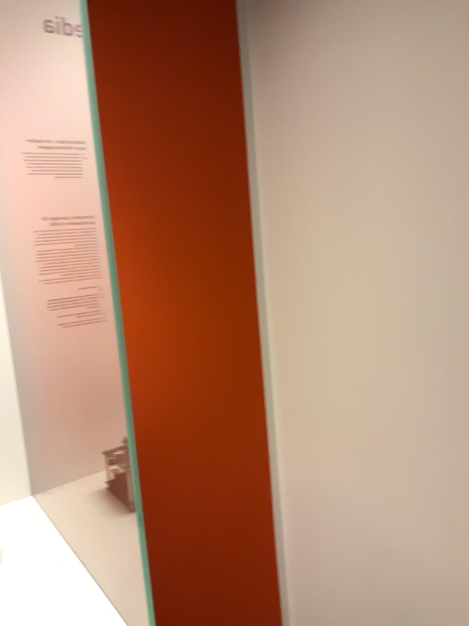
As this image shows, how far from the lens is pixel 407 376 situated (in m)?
1.11

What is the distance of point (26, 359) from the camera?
108cm

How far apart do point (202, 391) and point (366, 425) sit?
429mm

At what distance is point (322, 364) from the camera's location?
51.8 inches

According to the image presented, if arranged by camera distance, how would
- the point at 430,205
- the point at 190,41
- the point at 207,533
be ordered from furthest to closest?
the point at 207,533 → the point at 190,41 → the point at 430,205

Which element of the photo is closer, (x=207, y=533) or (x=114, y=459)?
(x=114, y=459)

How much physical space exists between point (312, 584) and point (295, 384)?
1.90ft

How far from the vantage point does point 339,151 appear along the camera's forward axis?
118cm

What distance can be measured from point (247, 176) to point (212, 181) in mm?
120

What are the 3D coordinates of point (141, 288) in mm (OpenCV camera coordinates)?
(-221, -42, 1246)

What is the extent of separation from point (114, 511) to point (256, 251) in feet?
2.49

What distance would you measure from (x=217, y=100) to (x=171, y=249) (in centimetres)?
41

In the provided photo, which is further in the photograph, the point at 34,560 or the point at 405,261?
the point at 405,261

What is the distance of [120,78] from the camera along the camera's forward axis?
1.18 meters

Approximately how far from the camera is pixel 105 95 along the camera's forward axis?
1.17 m

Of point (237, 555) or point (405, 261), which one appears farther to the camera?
point (237, 555)

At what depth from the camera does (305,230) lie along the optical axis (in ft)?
4.26

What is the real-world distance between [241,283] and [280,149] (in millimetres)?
371

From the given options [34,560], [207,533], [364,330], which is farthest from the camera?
[207,533]

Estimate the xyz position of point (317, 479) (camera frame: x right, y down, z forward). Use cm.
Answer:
(23, 47, 139)

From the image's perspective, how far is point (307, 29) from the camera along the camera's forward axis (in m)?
1.20

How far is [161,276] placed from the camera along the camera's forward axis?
127 centimetres

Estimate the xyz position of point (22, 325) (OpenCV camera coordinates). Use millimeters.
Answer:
(-436, 39, 1066)
